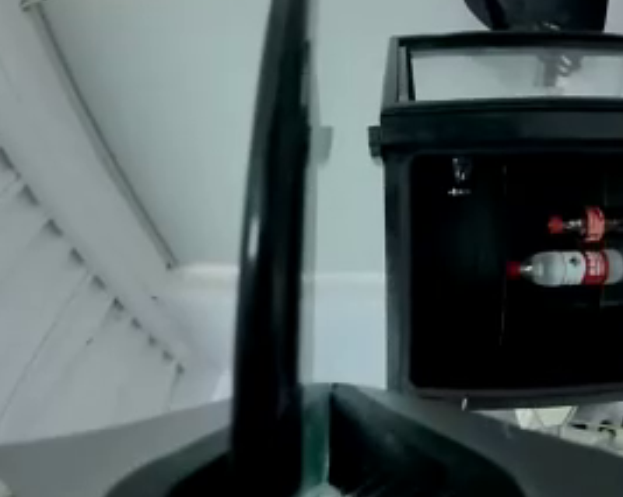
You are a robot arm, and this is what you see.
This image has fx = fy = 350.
<question>Quick one: depth of the fridge at pixel (414, 236)? Report lengths in feet. If something is missing from the image, reply "skip".</question>
<answer>1.4 feet</answer>
